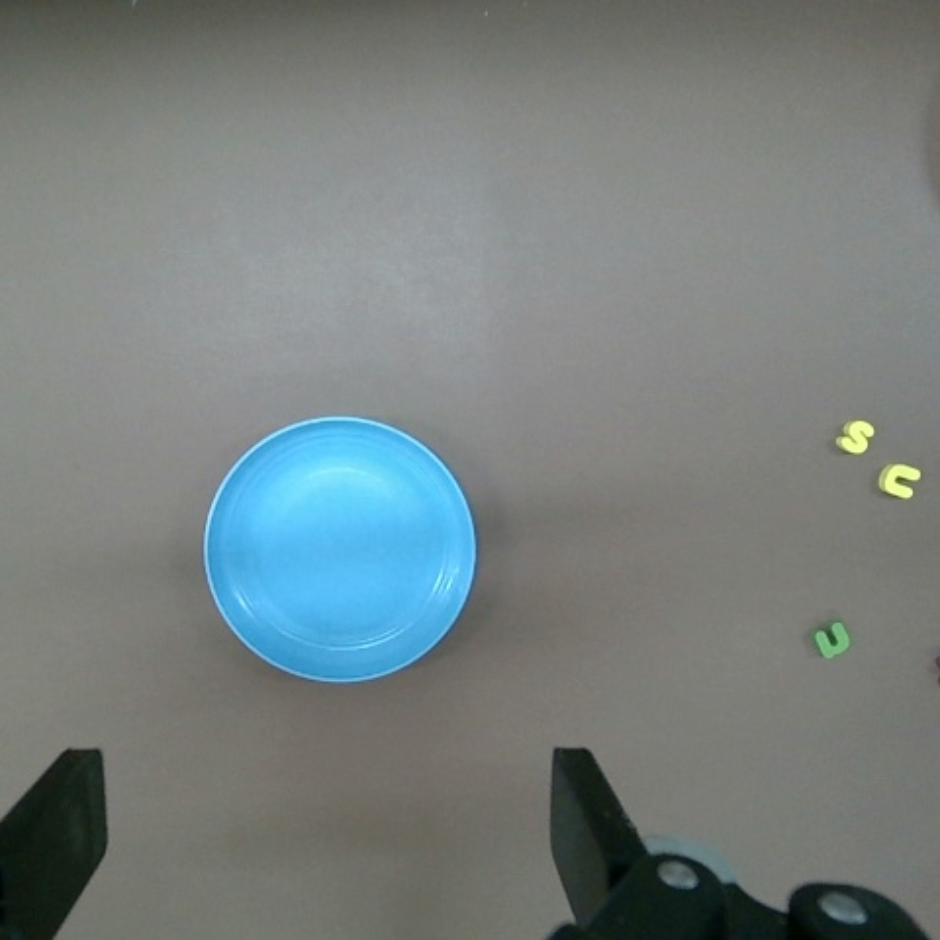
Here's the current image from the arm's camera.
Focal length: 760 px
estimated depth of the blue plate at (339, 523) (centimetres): 57.2
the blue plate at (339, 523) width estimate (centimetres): 19.6
